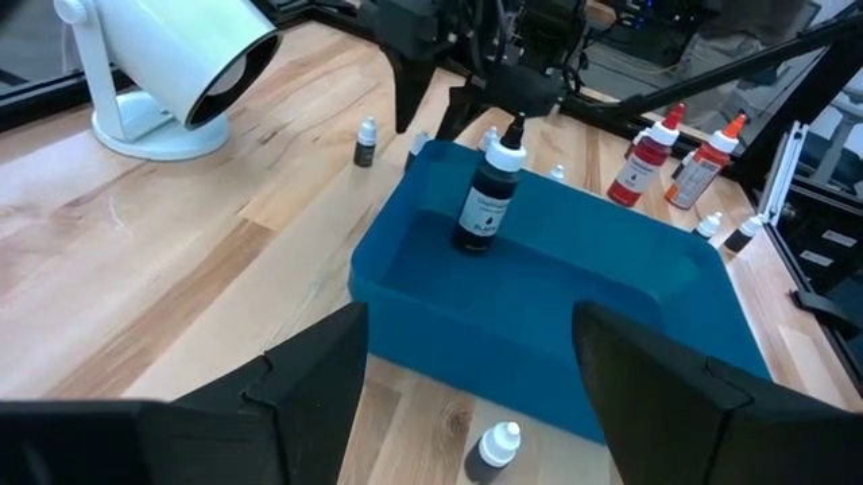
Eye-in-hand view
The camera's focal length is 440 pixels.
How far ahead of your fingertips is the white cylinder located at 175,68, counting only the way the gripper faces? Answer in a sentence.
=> The white cylinder located at 175,68 lies ahead of the gripper tips, along the gripper axis, by 23.0 cm.
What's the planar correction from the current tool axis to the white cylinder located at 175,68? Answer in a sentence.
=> The in-plane displacement from the gripper axis to the white cylinder located at 175,68 amounts to 19.2 cm to the left and 7.0 cm up.
